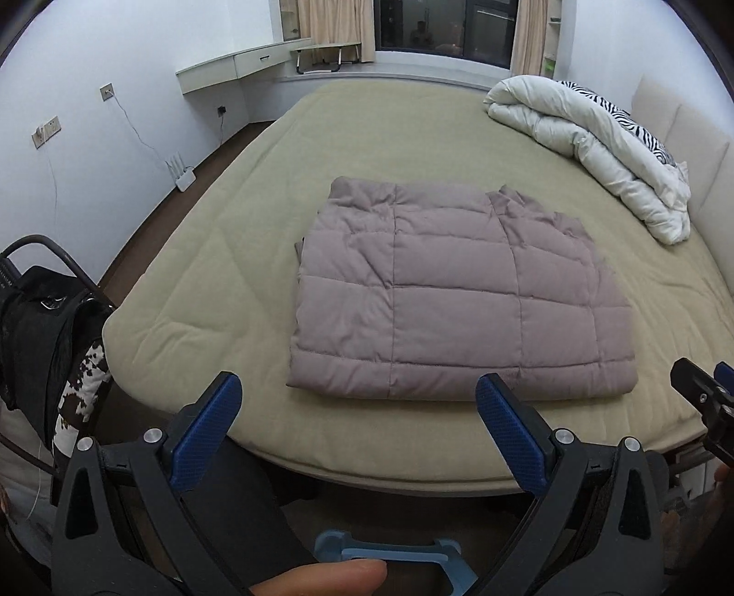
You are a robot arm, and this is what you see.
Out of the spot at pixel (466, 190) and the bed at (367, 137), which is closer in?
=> the spot at pixel (466, 190)
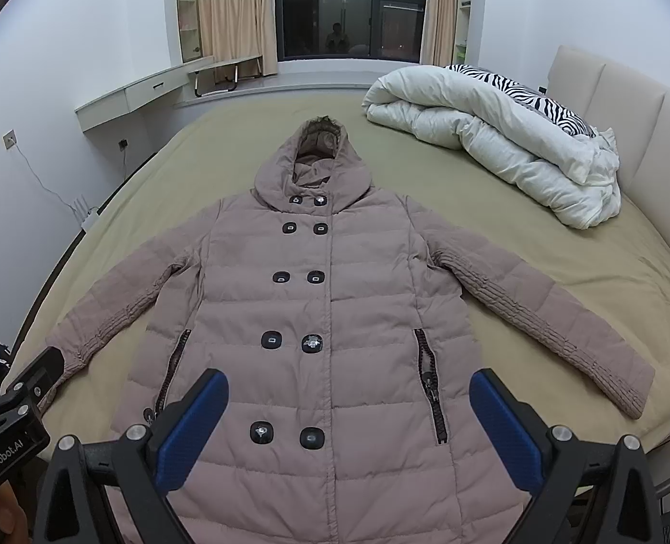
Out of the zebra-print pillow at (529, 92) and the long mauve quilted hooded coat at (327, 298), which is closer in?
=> the long mauve quilted hooded coat
